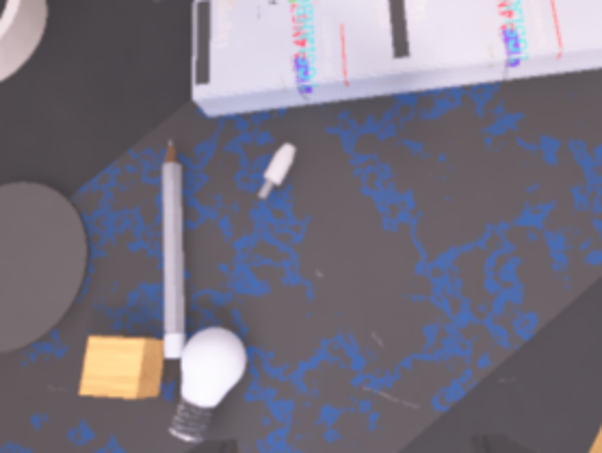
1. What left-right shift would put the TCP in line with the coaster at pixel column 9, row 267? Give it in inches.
7.5 inches to the left
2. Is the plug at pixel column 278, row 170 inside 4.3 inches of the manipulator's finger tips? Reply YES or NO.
NO
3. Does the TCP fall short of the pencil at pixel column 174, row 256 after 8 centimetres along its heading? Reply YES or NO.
YES
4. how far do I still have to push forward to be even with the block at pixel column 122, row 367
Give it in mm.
131 millimetres
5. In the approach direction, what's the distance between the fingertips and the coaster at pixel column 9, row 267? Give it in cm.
18.8 centimetres
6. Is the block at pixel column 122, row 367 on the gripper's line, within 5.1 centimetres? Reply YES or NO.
NO
